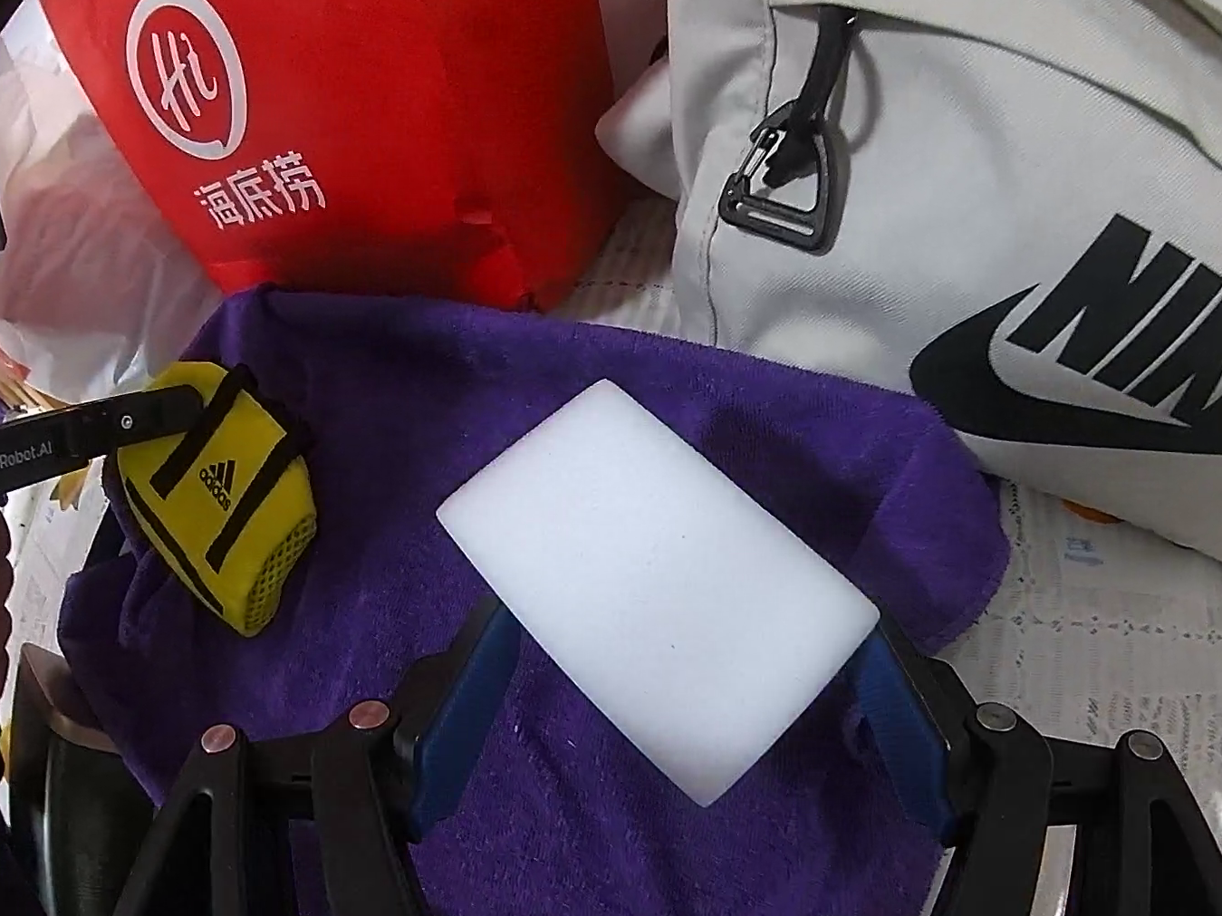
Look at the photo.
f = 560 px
If the white foam block near (x=688, y=612) drifted to the left in the image and the yellow pouch didn't move, would the two get closer horizontally?
yes
If a person looks straight into the lens, is the yellow pouch on their right side relative to the white foam block near (x=688, y=612)?
yes
Moving straight at a fixed speed, which of the yellow pouch or the white foam block near (x=688, y=612) would take the camera fewer seconds to touch?
the white foam block
If an ultrasonic sensor beside the lens pinged both, which echo would return first: the white foam block near (x=688, y=612) or the yellow pouch?
the white foam block
